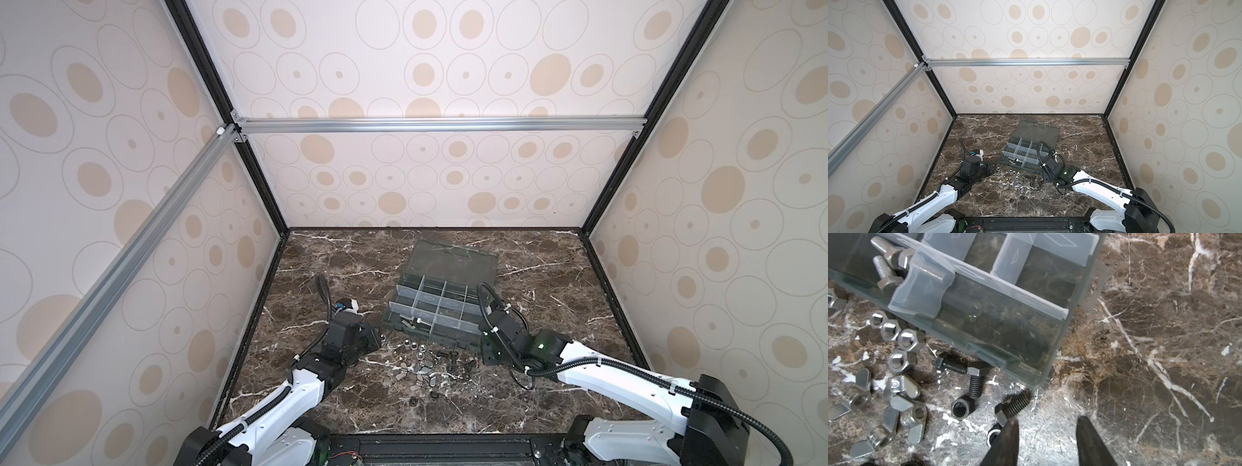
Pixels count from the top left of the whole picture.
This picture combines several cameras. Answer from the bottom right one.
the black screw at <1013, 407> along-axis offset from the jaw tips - 0.062 metres
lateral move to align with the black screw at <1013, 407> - Left 0.034 metres
